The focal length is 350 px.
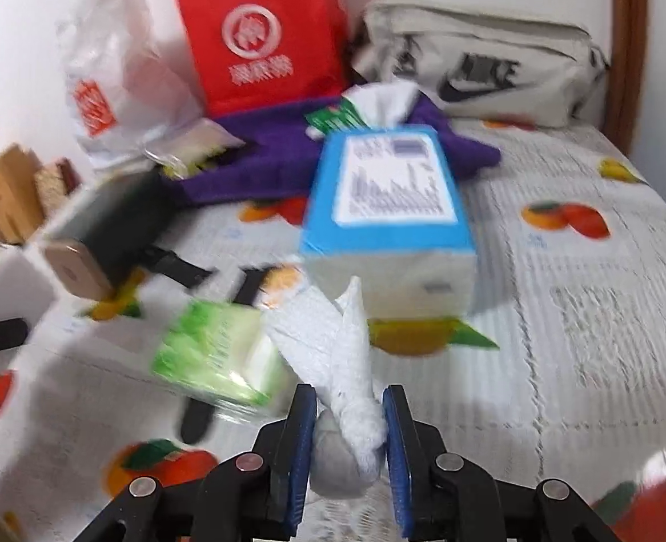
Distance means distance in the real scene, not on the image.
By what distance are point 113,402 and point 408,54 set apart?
1.660 feet

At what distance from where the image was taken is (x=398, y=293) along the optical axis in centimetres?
18.7

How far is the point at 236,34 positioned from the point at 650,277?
0.576 metres

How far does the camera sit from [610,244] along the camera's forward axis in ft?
0.729

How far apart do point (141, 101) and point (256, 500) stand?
57.7 cm

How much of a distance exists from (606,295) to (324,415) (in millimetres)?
208

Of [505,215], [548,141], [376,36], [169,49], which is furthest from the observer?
[169,49]

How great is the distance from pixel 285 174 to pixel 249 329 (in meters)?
0.181

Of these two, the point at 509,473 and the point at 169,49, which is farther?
the point at 169,49

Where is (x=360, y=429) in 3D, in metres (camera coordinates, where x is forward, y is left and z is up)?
(0.102, -0.008, -0.049)

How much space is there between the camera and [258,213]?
1.037 ft

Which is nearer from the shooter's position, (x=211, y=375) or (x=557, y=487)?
(x=557, y=487)

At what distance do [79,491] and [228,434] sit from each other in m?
0.114

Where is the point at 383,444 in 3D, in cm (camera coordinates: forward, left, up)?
(10.0, -1.6, -5.4)

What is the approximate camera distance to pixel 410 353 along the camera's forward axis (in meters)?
0.185

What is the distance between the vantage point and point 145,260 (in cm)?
29.5

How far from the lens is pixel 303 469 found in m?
0.079

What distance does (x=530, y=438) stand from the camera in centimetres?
13.5

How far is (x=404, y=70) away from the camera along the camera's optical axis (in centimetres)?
42.0

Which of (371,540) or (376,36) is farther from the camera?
(376,36)

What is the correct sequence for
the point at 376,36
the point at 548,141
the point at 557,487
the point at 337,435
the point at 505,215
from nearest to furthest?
the point at 557,487 → the point at 337,435 → the point at 505,215 → the point at 548,141 → the point at 376,36

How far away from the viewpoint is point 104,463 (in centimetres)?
15.5

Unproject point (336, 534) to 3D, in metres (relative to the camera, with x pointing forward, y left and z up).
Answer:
(0.119, 0.000, -0.111)
